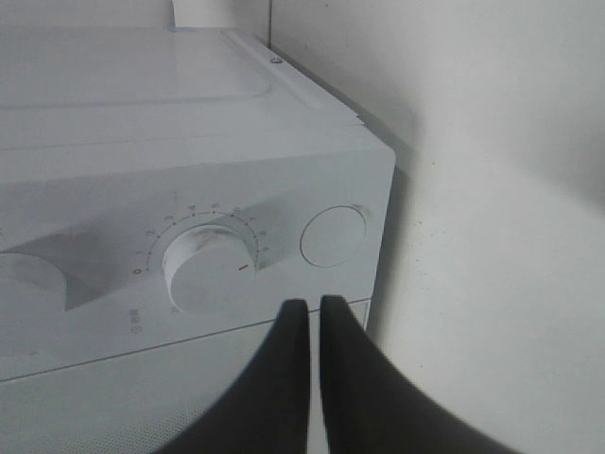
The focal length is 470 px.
Any idea how wide the button at <333, 235> is? Measure in mm.
34
Compute the depth of the button at <333, 235> in camera coordinates. Measure in mm.
224
